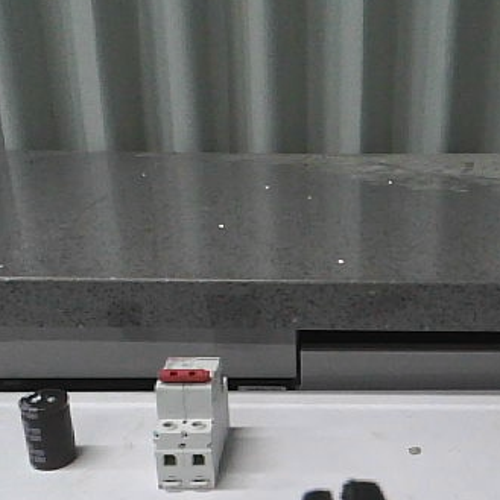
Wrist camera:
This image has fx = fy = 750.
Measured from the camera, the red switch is 46.2 centimetres away.
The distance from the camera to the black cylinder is 48.0 centimetres.
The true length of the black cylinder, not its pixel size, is 5.3 centimetres.
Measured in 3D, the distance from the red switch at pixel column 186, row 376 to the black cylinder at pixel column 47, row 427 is 9.9 centimetres.
